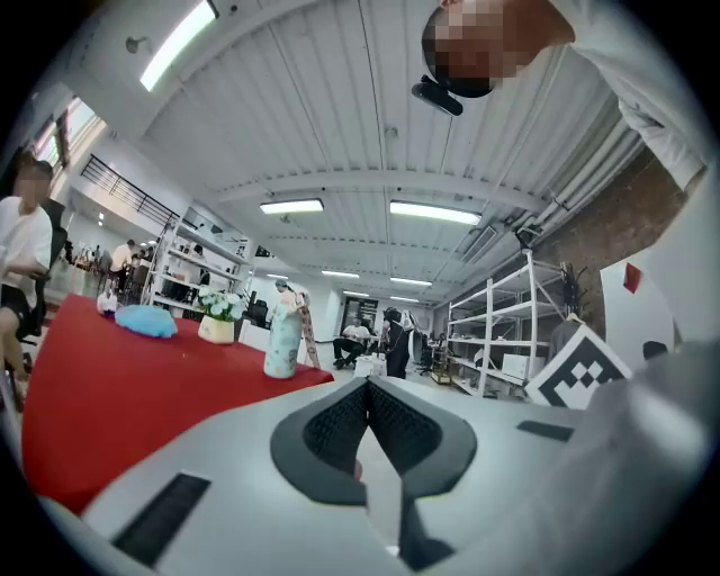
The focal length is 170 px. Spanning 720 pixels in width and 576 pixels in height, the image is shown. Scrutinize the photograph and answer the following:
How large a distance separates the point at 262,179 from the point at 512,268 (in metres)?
4.68

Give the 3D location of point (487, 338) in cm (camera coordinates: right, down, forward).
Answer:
(184.3, 69.5, 214.9)

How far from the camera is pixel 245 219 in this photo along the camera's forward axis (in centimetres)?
344.3

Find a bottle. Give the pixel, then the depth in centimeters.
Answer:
(285, 333), 34.5 centimeters

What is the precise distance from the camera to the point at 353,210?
2857 millimetres

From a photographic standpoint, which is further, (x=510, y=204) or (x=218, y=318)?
(x=510, y=204)

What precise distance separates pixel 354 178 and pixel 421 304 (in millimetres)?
4496

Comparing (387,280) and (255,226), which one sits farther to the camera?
(387,280)

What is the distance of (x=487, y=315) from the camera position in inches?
88.72

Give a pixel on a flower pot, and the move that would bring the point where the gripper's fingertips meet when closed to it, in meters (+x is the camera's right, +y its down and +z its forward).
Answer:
[216,327], offset (-0.486, 0.065, 0.332)

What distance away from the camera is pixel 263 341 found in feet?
2.17

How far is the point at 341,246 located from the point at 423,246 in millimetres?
1916

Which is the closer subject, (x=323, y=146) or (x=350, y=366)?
(x=323, y=146)

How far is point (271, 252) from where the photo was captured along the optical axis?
4401 millimetres

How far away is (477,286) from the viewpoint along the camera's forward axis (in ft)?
13.02

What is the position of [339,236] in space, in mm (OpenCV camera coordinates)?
(-579, -1292, 3861)

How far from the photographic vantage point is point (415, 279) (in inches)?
184.74

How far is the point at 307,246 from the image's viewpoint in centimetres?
436.3

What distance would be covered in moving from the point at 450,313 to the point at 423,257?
1.69 metres
